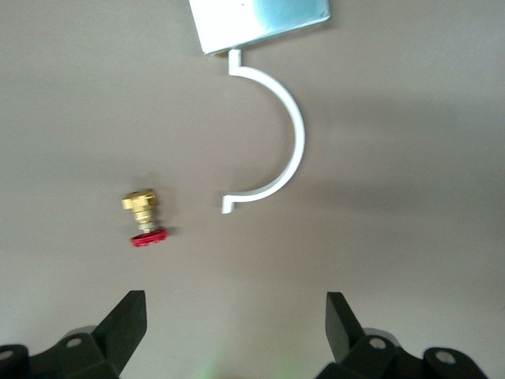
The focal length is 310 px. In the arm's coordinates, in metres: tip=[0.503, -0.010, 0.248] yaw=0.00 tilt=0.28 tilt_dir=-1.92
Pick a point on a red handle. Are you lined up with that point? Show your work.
Red handle: pixel (149, 238)
Going straight down, the gripper lands at: (265, 173)
Gap right in the image ~ -0.156 m
Gap up in the image ~ -0.082 m
Image right, in the arm's axes = (cos(yaw), sin(yaw)) = (cos(0.00), sin(0.00)) = (1.000, 0.000)
Image up, in the arm's axes = (-sin(yaw), cos(yaw)) = (0.000, 1.000)
Move = gap right * image right + gap up * image up = -0.156 * (1.000, 0.000) + (-0.082) * (0.000, 1.000) = (-0.156, -0.082) m
Target = tip + move = (0.503, -0.010) + (-0.156, -0.082) = (0.347, -0.092) m
Distance to move = sqrt((-0.156)**2 + (-0.082)**2) = 0.176 m
Lined up (within 0.02 m)? 0.176 >= 0.02, so no
